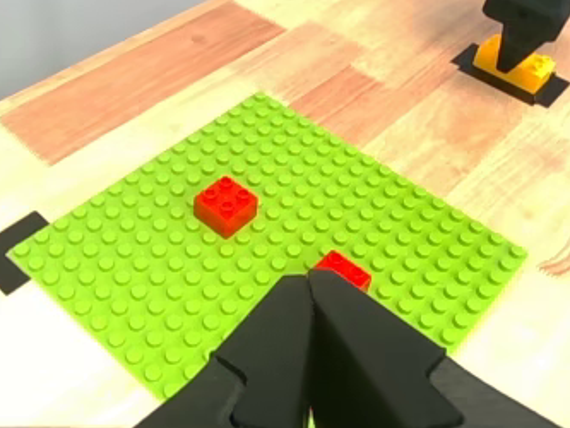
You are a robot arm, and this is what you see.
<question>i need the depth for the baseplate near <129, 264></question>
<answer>I'd say 0.441 metres.</answer>
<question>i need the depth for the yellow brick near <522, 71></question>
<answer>I'd say 0.612 metres.</answer>
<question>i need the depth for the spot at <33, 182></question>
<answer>I'd say 0.483 metres.</answer>
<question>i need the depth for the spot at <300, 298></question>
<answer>I'd say 0.092 metres.</answer>
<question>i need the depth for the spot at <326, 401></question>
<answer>I'd say 0.090 metres.</answer>
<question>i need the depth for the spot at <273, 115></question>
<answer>I'd say 0.563 metres.</answer>
